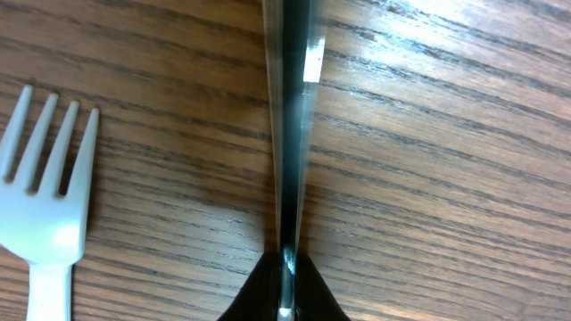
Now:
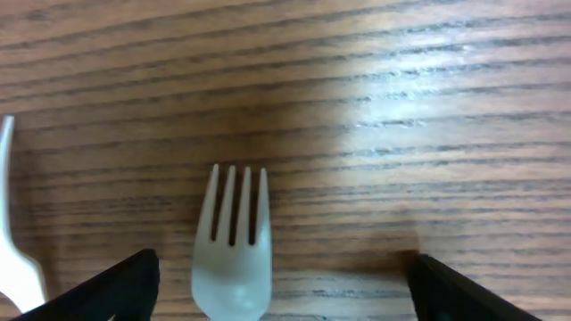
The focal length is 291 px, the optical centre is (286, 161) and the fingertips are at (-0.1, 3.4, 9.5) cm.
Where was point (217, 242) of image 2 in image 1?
[14, 184]
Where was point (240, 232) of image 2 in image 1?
[47, 179]
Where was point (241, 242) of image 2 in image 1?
[46, 190]
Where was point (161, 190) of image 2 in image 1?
out of view
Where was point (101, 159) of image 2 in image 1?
out of view
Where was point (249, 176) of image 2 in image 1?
[73, 113]
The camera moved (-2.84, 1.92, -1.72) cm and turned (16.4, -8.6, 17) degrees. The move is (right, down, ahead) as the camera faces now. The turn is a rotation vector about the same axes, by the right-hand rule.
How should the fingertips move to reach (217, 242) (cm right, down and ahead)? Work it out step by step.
Match in image 1: (14, 184)
Lens distortion: small
Without the rotation = (14, 184) rotated by (-16.4, 8.6, -17) degrees = (94, 336)
Shift in x = 94 - 217 = -123 px
Pixels from centre = 94 - 286 = -192 px
Depth = (focal length × move right - pixels from centre × move ahead) / shift = (291 × (-2.84) - (-192) × (-1.72)) / (-123) = (-826.44 - 330.24) / (-123) = -1156.68 / (-123) = 9.4 cm
Right of the camera = (x - centre x) × depth / focal length = (217 - 286) × 9.4 / 291 = -2.2 cm
Down from the camera = (y - centre y) × depth / focal length = (242 - 161) × 9.4 / 291 = 2.6 cm
From the fingertips = (right, down, depth) - fingertips = (-2.2, 2.6, 9.4) - (-0.1, 3.4, 9.5) = (-2.1, -0.8, -0.1) cm
Would closing now pinch that exact spot? maybe
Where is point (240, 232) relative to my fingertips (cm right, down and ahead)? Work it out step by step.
Match in image 1: (47, 179)
Lens distortion: small
Without the rotation = (47, 179) rotated by (-16.4, 8.6, -17) degrees = (122, 323)
Shift in x = 122 - 240 = -118 px
Pixels from centre = 122 - 286 = -164 px
Depth = (focal length × move right - pixels from centre × move ahead) / shift = (291 × (-2.84) - (-164) × (-1.72)) / (-118) = (-826.44 - 282.08) / (-118) = -1108.52 / (-118) = 9.4 cm
Right of the camera = (x - centre x) × depth / focal length = (240 - 286) × 9.4 / 291 = -1.5 cm
Down from the camera = (y - centre y) × depth / focal length = (232 - 161) × 9.4 / 291 = 2.3 cm
From the fingertips = (right, down, depth) - fingertips = (-1.5, 2.3, 9.4) - (-0.1, 3.4, 9.5) = (-1.4, -1.1, -0.1) cm
Would closing now pinch that exact spot? yes
